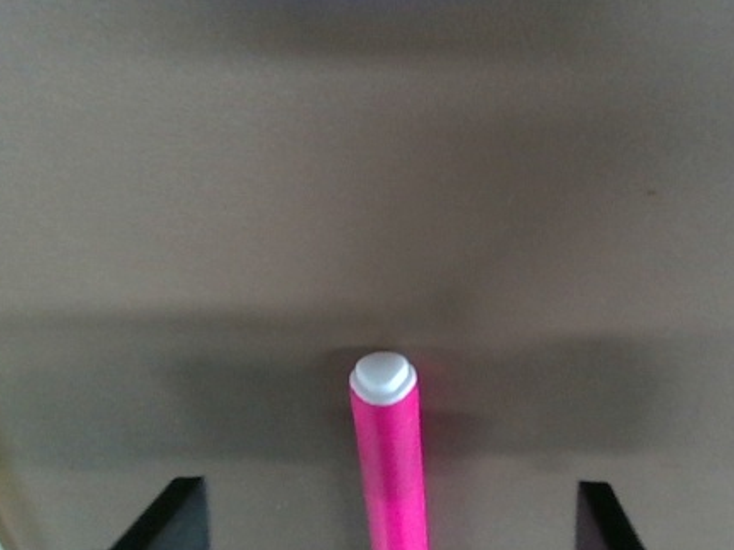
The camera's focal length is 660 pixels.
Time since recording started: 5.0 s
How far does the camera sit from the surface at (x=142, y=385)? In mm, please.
168 mm.
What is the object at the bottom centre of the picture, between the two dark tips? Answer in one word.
Marker
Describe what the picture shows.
A bright pink marker-like object with a white end lies on a plain greyish-brown surface, between two dark gripper fingertips at the bottom edge.
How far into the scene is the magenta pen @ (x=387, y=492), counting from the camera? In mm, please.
166 mm.
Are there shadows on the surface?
Yes, there are.
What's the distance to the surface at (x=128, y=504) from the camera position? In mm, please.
190 mm.
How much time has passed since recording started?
5.0 seconds have passed since recording started.
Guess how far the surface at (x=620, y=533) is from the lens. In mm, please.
121 mm.
